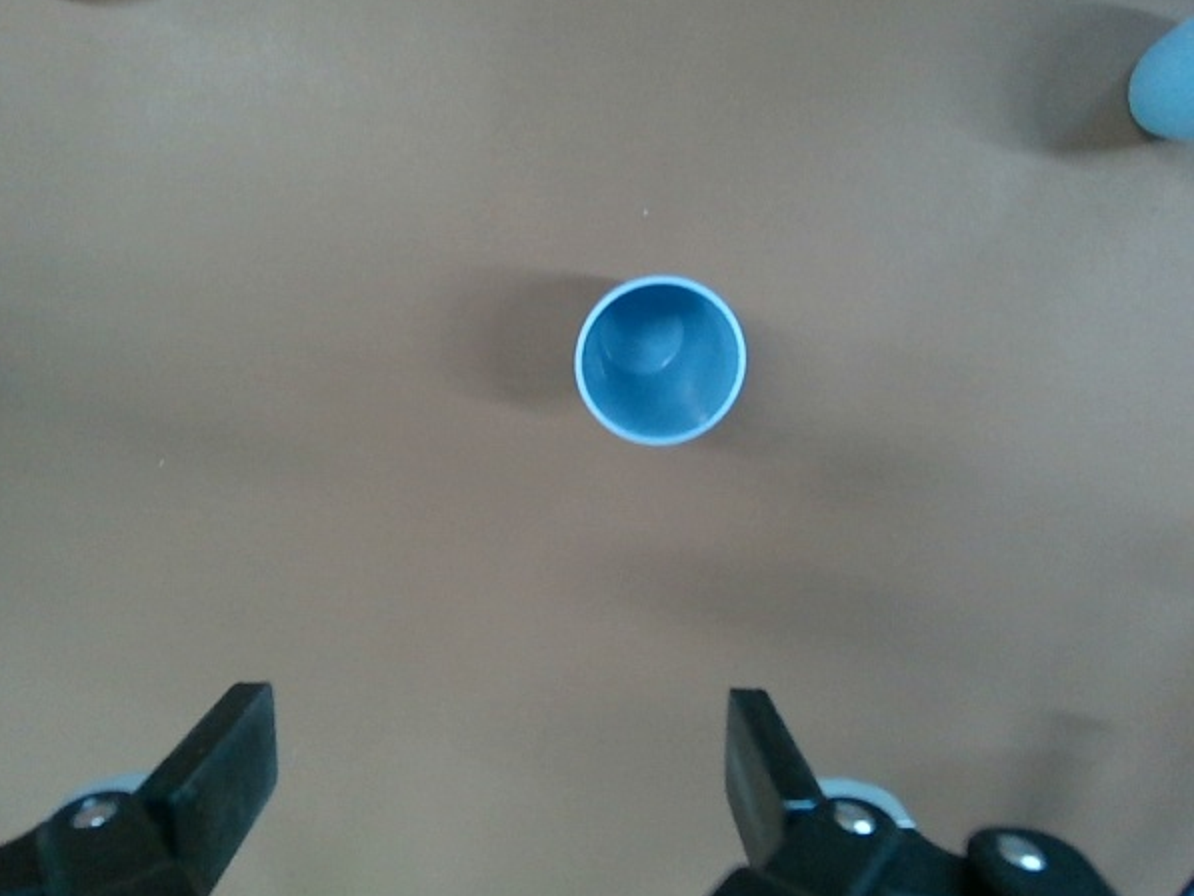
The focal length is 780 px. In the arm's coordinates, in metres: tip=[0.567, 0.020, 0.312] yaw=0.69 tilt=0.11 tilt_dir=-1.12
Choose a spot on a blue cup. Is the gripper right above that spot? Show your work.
Blue cup: pixel (663, 343)
Where the gripper would land: (548, 410)
Error right in the picture ≈ 0.067 m
Error up in the picture ≈ 0.042 m
Picture right, in the arm's axes = (cos(yaw), sin(yaw)) = (cos(0.69), sin(0.69)) = (0.771, 0.637)
Picture up, in the arm's axes = (-sin(yaw), cos(yaw)) = (-0.637, 0.771)
Move = error right · picture right + error up · picture up = 0.067 · (0.771, 0.637) + 0.042 · (-0.637, 0.771) = (0.025, 0.075) m
New position = tip + move = (0.567, 0.020) + (0.025, 0.075) = (0.592, 0.095) m
Length of the move = √(0.025² + 0.075²) = 0.079 m
Lined up (within 0.02 m)? 0.079 ≥ 0.02, so no
